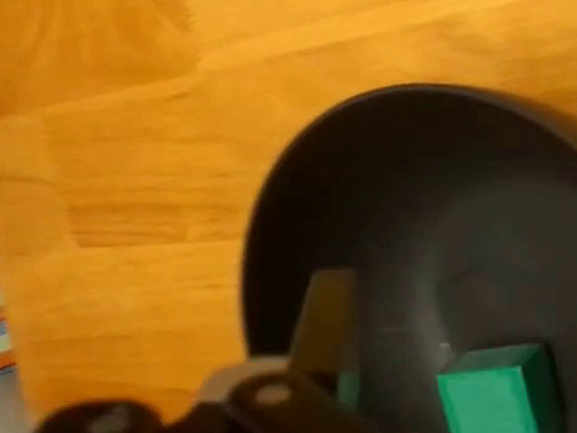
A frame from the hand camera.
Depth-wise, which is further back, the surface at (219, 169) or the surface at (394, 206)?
the surface at (219, 169)
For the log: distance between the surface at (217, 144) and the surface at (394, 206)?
approximately 117 mm
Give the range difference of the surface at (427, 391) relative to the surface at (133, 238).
approximately -131 mm
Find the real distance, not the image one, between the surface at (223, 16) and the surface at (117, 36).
approximately 77 mm
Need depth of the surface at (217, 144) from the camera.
approximately 418 mm
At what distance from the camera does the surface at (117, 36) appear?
approximately 452 mm
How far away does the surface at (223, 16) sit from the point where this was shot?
approximately 396 mm
